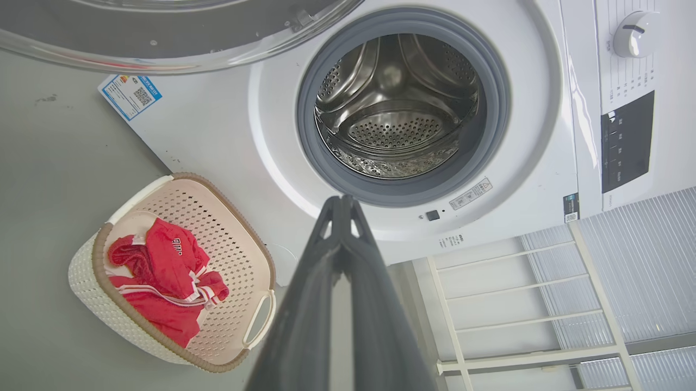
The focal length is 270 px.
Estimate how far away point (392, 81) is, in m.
0.77
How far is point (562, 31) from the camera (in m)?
0.33
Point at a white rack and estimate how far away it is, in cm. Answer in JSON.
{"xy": [615, 349], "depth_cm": 139.1}
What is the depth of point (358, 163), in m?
0.57
